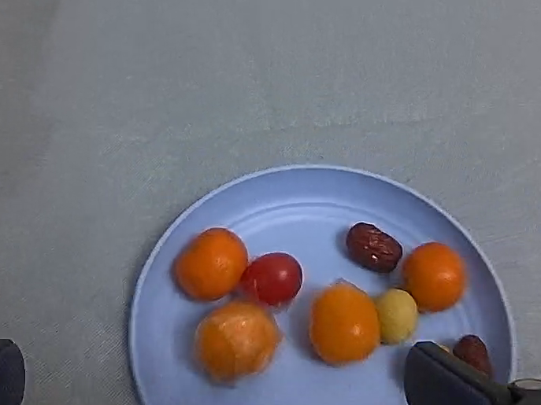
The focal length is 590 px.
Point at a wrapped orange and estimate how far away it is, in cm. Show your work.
Pixel: (238, 339)
Edges: (197, 359), (275, 322)
Span in pixels = √((275 - 197)² + (359 - 322)²) = 86 px
True span ≈ 4.1 cm
Distance from the camera = focal length × true span / span in pixels = 590 × 4.1 / 86 = 28.1 cm
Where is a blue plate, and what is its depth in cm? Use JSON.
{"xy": [480, 263], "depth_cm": 29.8}
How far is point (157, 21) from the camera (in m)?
0.441
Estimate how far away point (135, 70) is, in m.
0.405
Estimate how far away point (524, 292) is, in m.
0.314
